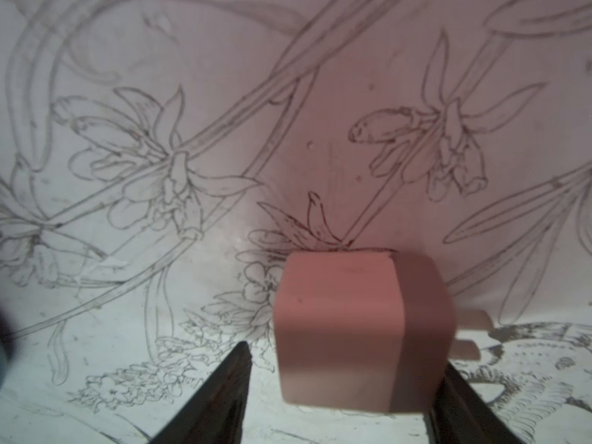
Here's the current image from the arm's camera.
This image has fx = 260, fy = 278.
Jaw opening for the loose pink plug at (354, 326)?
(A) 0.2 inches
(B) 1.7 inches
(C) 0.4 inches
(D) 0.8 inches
B
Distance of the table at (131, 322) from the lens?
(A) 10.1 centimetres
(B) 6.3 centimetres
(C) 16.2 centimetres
A
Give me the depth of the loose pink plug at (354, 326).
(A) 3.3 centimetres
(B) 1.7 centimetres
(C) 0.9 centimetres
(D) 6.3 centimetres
D
